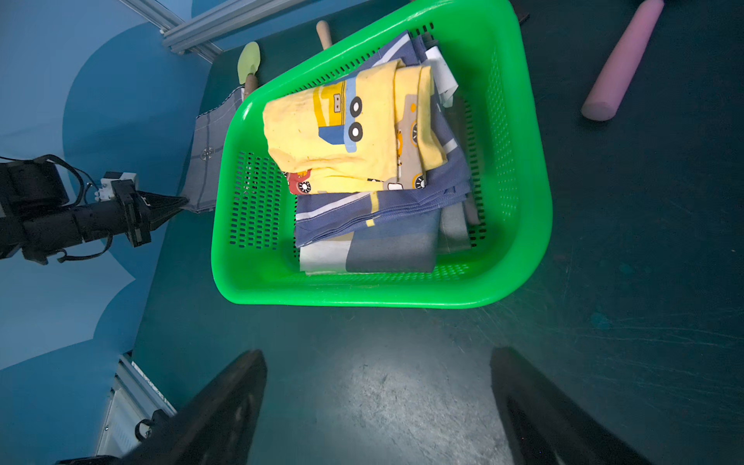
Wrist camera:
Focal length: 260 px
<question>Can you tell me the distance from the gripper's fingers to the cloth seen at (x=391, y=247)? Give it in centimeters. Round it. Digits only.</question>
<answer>18</answer>
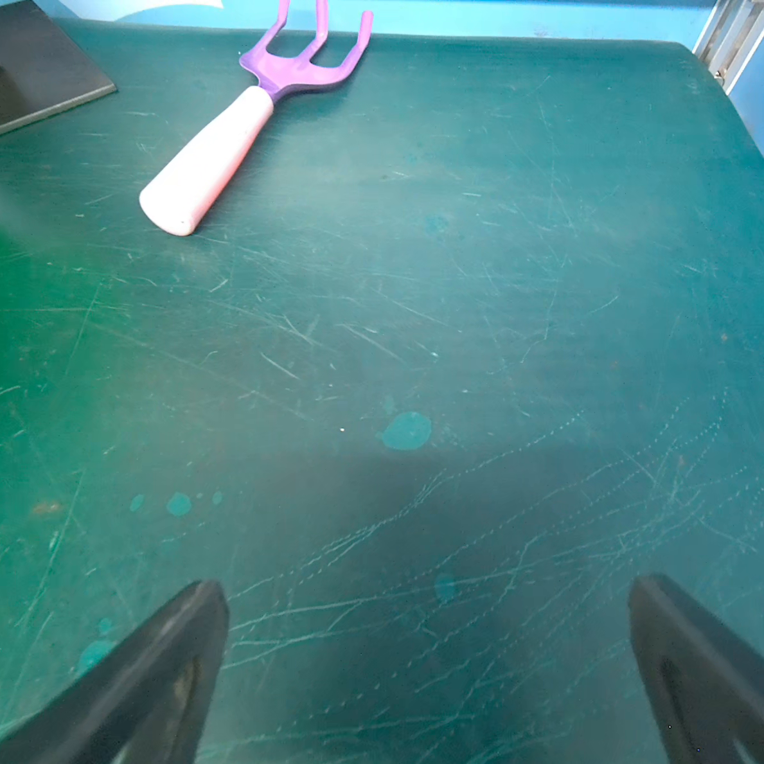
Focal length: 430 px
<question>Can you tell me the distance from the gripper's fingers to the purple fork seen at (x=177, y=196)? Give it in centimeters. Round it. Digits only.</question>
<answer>21</answer>
